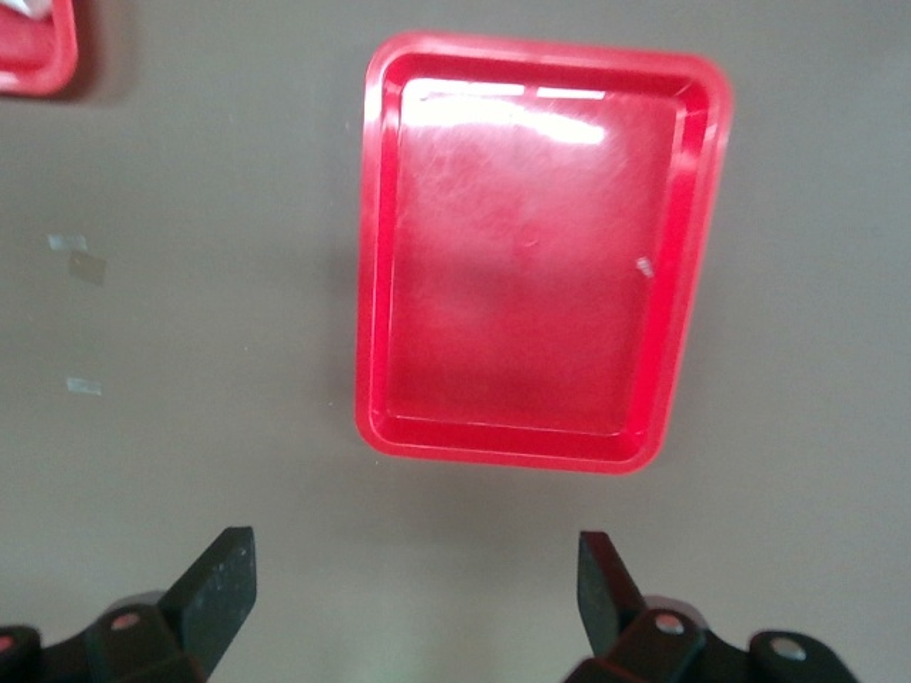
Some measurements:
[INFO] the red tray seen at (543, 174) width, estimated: 263 millimetres
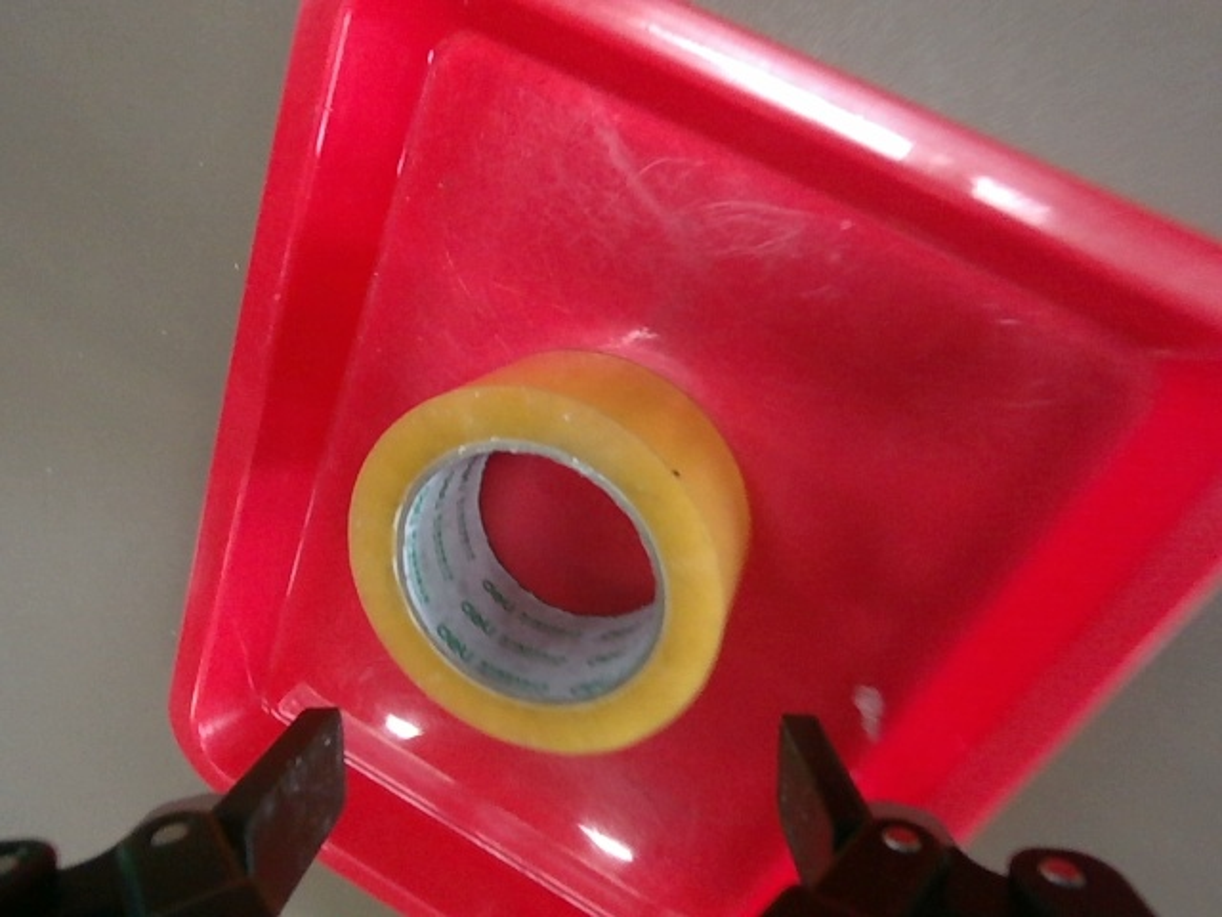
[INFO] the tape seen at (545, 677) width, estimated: 119 millimetres
